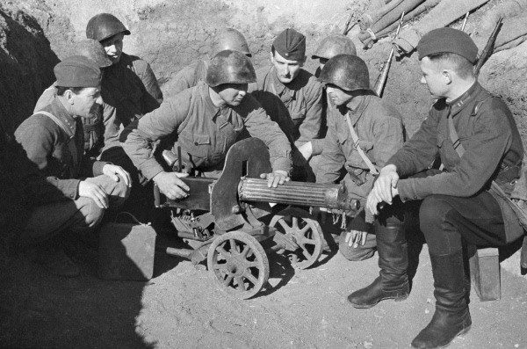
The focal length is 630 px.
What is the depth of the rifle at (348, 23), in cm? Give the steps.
Endpoints: (352, 12), (343, 35)
Actual span ≈ 33.6 cm
Span in the image = √((352 − 343)² + (35 − 12)²) = 25 px
Depth = focal length × actual span ÷ span in the image = 630 × 33.6 ÷ 25 = 846.7 cm
